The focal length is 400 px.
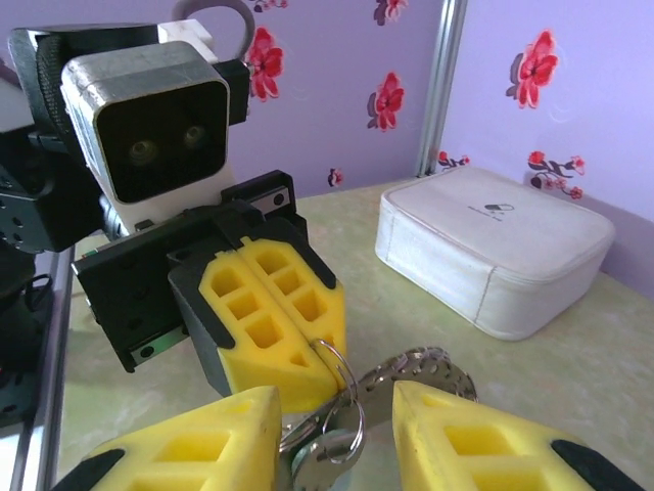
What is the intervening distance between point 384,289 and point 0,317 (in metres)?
0.419

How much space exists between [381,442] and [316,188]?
23.56 inches

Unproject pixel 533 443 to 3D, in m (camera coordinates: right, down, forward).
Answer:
(0.032, 0.031, 0.063)

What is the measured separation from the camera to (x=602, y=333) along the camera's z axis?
0.480 m

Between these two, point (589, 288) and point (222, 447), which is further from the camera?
point (589, 288)

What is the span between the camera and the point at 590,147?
0.604 metres

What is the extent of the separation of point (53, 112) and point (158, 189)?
0.106 meters

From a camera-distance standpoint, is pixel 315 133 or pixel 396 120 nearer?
pixel 315 133

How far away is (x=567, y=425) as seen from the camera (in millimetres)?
375

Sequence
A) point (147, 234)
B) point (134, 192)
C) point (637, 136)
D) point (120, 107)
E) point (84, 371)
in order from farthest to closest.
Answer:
point (637, 136)
point (84, 371)
point (147, 234)
point (134, 192)
point (120, 107)

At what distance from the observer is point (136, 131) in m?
0.117

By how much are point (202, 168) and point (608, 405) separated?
0.451 meters

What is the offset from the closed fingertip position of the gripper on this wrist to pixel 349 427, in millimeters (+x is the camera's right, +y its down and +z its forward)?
(5, 21, 33)

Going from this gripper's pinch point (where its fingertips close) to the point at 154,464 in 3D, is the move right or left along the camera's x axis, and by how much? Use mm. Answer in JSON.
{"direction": "left", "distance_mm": 28}

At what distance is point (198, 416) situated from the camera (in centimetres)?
7.5

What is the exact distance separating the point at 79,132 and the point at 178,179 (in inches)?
1.29

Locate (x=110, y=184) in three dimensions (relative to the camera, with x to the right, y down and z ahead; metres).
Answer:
(-0.069, -0.019, 0.124)

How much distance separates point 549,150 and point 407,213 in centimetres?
32.4

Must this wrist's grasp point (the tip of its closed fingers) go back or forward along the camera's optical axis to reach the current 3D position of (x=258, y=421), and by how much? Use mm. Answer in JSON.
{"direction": "back", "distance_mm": 21}

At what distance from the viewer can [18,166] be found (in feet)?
0.727

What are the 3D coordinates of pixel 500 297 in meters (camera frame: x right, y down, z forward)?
(0.189, 0.056, 0.440)

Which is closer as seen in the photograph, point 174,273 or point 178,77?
point 178,77

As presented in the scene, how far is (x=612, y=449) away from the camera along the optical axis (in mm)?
356

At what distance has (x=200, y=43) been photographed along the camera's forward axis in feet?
0.448

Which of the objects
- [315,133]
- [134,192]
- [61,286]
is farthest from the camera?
[315,133]

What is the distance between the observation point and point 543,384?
0.415 m

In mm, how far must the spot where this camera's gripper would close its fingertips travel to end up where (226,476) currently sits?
40
